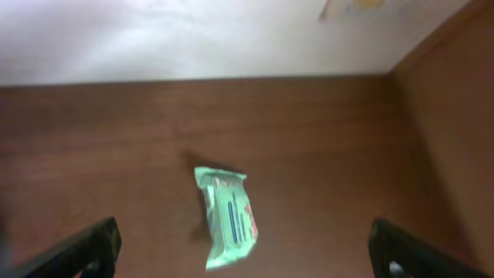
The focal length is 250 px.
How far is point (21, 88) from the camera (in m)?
0.38
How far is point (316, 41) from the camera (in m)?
0.40
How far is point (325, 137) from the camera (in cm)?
43.6
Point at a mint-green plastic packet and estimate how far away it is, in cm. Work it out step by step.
Location: (234, 232)
Edges: (222, 170), (233, 262)
Size in pixels = sqrt((233 - 222)**2 + (262 - 170)**2) = 93 px
Real size ~ 11.6 cm
Depth = focal length * real size / size in pixels = 250 * 11.6 / 93 = 31.2 cm
